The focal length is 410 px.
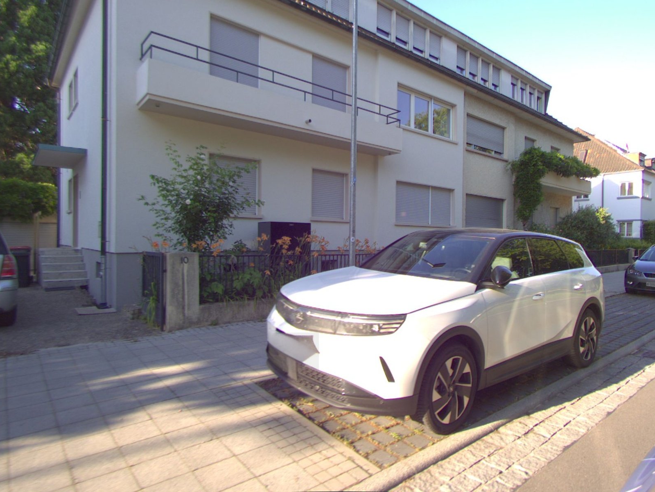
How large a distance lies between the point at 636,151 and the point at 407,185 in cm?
3335

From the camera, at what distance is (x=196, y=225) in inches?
299

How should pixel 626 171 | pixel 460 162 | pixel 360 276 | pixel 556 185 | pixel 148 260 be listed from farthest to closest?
pixel 626 171, pixel 556 185, pixel 460 162, pixel 148 260, pixel 360 276

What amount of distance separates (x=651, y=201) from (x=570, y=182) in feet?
61.7

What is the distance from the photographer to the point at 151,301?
630 cm

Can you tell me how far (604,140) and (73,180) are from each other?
128ft

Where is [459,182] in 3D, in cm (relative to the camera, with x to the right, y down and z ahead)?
(504, -232, 1520)

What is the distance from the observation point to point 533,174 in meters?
16.9

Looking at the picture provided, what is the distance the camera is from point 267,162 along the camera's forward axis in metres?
10.3

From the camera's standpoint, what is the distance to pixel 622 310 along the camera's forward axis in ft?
27.8

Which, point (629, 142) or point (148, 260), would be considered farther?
point (629, 142)

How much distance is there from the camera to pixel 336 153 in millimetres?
11660

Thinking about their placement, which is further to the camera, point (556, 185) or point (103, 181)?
point (556, 185)

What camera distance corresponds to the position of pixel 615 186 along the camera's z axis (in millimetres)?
32138

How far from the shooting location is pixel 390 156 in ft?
42.1

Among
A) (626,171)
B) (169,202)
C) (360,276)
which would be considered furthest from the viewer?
(626,171)

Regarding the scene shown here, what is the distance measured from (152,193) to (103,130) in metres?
1.55

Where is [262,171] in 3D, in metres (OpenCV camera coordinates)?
(-1.61, -1.78, 10.23)

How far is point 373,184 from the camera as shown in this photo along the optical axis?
12612 mm

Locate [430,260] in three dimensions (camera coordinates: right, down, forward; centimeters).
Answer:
(137, 19, 537)

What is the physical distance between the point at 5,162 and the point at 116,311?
18.6 meters

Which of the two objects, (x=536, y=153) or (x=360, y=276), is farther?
(x=536, y=153)

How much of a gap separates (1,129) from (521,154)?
80.9 feet
